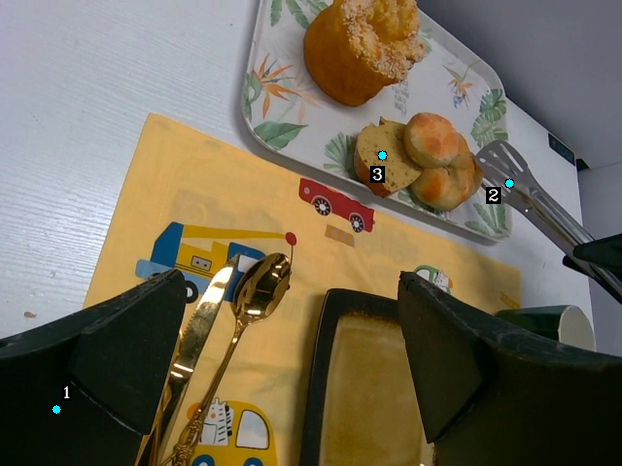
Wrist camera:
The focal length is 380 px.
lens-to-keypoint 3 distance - 413 mm
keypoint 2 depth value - 454 mm
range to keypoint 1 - 73 mm
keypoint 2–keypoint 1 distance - 492 mm
